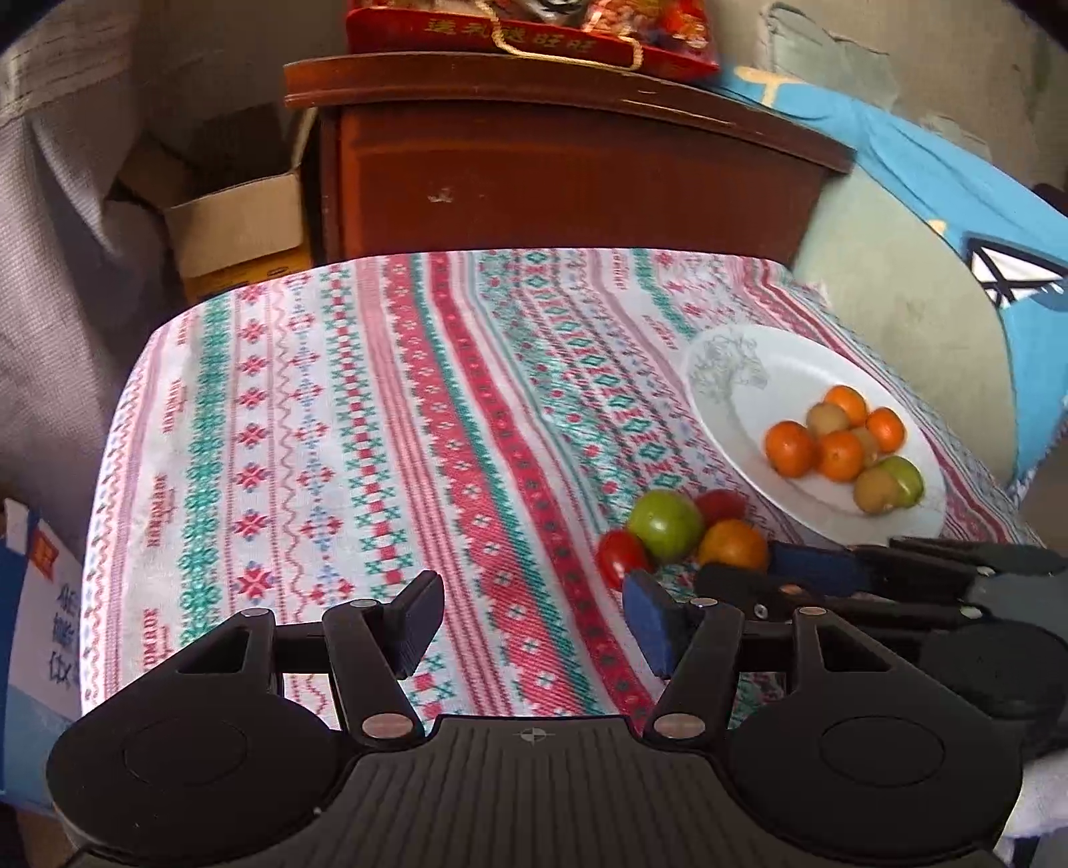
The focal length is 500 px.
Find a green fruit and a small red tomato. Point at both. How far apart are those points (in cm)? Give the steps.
Green fruit: pixel (665, 519), depth ~ 19.6 cm
Small red tomato: pixel (621, 553), depth ~ 19.2 cm
Gap across the image ~ 2.3 cm
Depth gap = 19.6 - 19.2 = 0.4 cm
Total distance = sqrt(gap across the image**2 + depth gap**2) = sqrt(2.3**2 + 0.4**2) = 2.3 cm
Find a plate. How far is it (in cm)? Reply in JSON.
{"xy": [751, 378], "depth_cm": 30.9}
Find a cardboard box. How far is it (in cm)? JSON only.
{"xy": [242, 233], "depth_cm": 34.0}
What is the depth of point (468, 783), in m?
0.050
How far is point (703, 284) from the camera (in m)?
0.385
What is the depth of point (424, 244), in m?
0.306
